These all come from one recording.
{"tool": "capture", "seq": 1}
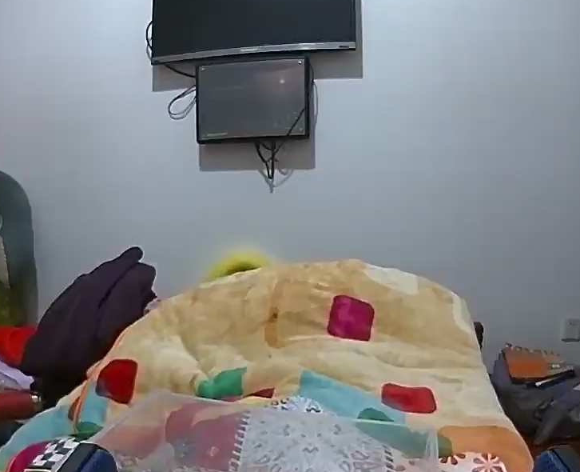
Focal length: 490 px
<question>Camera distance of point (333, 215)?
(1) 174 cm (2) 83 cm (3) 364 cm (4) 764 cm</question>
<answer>(1) 174 cm</answer>
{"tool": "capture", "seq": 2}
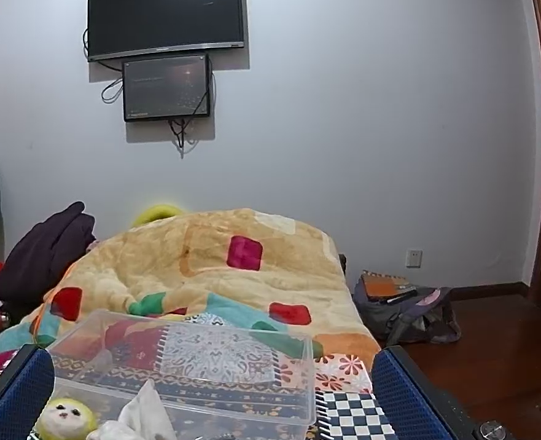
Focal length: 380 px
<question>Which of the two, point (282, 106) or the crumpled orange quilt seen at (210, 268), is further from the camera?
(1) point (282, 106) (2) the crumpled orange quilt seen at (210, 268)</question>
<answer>(1) point (282, 106)</answer>
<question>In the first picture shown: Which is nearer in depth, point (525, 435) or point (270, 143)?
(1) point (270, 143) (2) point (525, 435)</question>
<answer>(2) point (525, 435)</answer>
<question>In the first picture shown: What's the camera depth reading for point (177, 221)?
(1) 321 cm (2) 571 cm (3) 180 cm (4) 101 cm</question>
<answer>(3) 180 cm</answer>
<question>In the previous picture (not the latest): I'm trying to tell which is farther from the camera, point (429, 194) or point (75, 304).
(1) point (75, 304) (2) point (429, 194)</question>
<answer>(2) point (429, 194)</answer>
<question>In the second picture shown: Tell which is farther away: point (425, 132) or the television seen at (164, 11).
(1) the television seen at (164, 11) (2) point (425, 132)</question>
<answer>(2) point (425, 132)</answer>
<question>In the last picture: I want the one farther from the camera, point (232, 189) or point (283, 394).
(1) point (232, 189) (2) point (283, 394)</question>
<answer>(1) point (232, 189)</answer>
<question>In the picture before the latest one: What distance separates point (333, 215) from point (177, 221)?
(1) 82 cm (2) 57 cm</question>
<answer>(2) 57 cm</answer>
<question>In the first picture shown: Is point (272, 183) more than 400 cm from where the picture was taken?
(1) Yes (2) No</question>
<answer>(2) No</answer>
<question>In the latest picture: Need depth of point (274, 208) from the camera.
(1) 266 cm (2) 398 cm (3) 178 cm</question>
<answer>(3) 178 cm</answer>
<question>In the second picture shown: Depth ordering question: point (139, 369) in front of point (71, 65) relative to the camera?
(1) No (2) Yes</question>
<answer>(2) Yes</answer>
